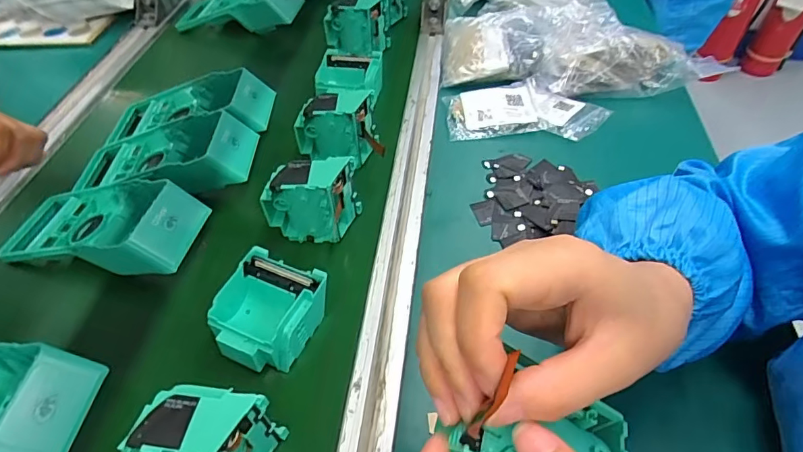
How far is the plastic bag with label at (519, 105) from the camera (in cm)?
54.0
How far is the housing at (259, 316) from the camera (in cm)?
37.6
